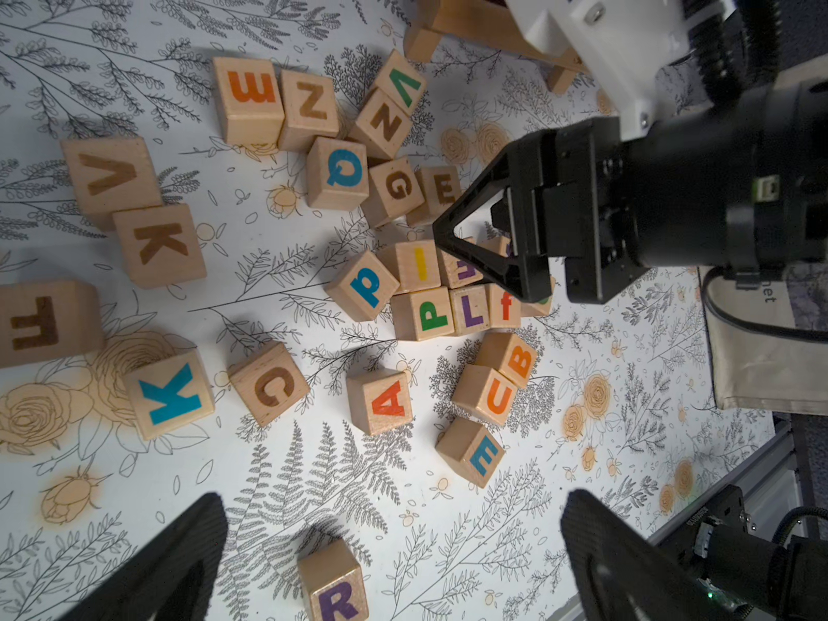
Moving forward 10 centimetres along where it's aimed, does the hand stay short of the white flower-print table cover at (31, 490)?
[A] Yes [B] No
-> B
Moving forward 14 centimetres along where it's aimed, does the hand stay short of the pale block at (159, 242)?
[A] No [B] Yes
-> A
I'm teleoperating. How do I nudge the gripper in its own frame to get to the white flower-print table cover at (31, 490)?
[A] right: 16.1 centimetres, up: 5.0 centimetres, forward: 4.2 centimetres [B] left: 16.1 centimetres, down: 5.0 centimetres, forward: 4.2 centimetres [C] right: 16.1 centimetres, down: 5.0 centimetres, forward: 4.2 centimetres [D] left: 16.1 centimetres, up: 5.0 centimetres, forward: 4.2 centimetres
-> B
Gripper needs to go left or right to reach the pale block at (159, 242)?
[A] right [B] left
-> B
